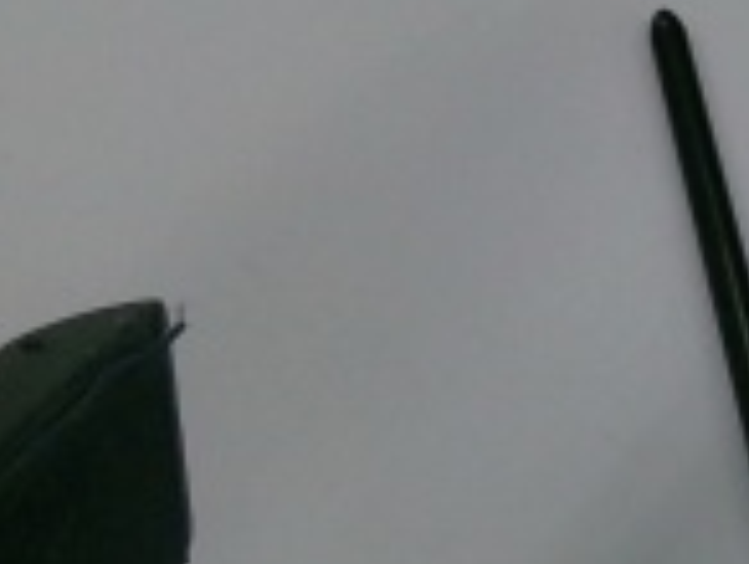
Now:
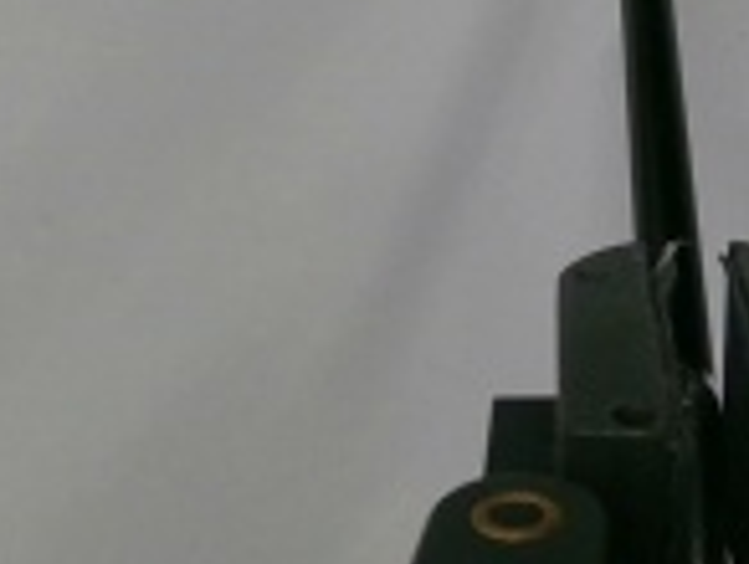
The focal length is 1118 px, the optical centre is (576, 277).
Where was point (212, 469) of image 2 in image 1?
[366, 519]
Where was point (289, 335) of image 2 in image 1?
[460, 398]
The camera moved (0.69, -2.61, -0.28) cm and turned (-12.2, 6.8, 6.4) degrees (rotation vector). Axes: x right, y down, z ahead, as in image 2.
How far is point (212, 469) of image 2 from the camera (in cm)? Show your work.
Match in image 1: (366, 519)
Lens distortion: small
With the camera's turn undone = (366, 519) rotated by (12.2, -6.8, -6.4) degrees = (247, 310)
Disparity in y = 310 - 469 = -159 px
Pixels from centre = 310 - 277 = 33 px
Depth = (focal length · move down - pixels from centre · move ahead) / disparity = (1118 · (-2.61) - 33 · (-0.28)) / (-159) = (-2917.98 - (-9.24)) / (-159) = -2908.74 / (-159) = 18.3 cm
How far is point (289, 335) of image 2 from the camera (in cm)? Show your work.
Match in image 1: (460, 398)
Lens distortion: small
With the camera's turn undone = (460, 398) rotated by (12.2, -6.8, -6.4) degrees = (325, 179)
Disparity in y = 179 - 335 = -156 px
Pixels from centre = 179 - 277 = -98 px
Depth = (focal length · move down - pixels from centre · move ahead) / disparity = (1118 · (-2.61) - (-98) · (-0.28)) / (-156) = (-2917.98 - 27.44) / (-156) = -2945.42 / (-156) = 18.9 cm
